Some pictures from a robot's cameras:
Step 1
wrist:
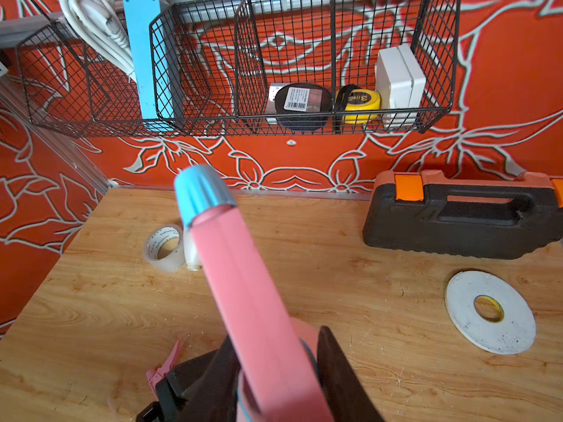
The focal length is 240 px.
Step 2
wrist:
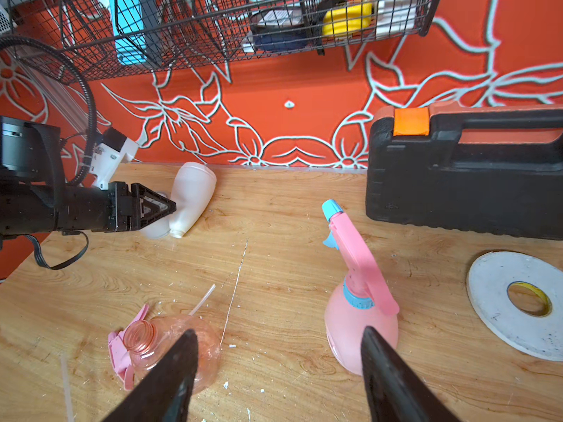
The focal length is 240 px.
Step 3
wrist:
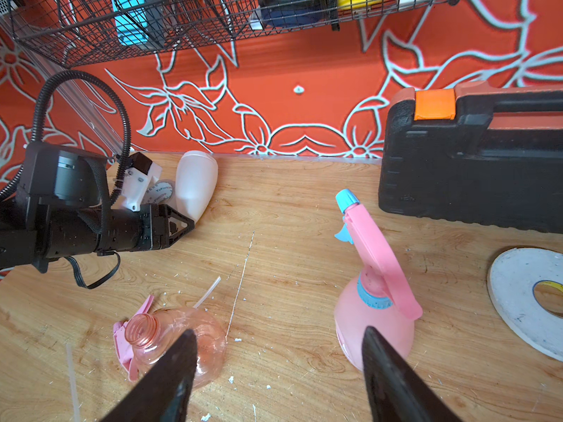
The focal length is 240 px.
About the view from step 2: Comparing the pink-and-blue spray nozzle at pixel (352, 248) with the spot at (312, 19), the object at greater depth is the spot at (312, 19).
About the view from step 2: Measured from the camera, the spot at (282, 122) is 50 cm away.
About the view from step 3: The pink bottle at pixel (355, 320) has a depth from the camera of 22 cm.
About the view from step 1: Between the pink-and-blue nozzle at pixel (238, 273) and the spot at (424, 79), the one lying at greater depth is the spot at (424, 79).
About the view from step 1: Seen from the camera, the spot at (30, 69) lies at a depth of 48 cm.
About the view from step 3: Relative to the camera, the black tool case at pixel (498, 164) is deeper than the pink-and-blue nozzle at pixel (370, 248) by 9 cm.
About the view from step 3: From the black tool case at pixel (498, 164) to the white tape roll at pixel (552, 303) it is 17 cm.
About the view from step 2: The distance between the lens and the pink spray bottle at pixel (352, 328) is 23 cm.
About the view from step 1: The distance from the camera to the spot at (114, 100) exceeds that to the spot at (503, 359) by 9 cm.
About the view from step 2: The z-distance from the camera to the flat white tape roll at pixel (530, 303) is 30 cm.
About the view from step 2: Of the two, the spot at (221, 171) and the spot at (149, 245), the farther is the spot at (221, 171).
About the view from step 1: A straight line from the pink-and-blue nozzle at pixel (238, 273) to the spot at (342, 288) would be 43 cm long.
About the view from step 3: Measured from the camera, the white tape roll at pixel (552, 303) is 28 cm away.
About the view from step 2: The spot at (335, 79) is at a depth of 41 cm.
